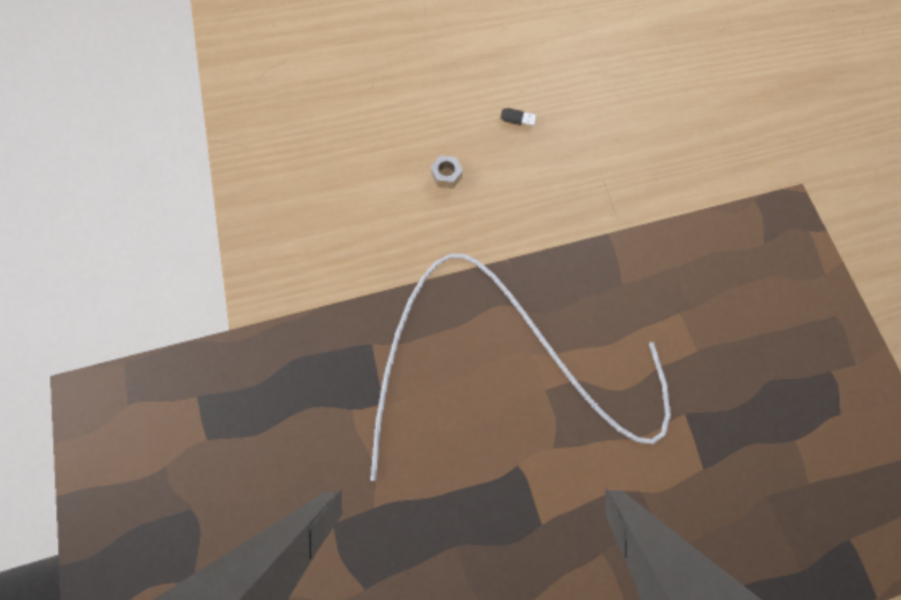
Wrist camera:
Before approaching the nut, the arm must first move 0.045 metres to the left and 0.168 metres up.
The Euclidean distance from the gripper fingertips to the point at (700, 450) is 0.329 metres.
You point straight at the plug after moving 0.022 metres to the right and 0.219 metres up.
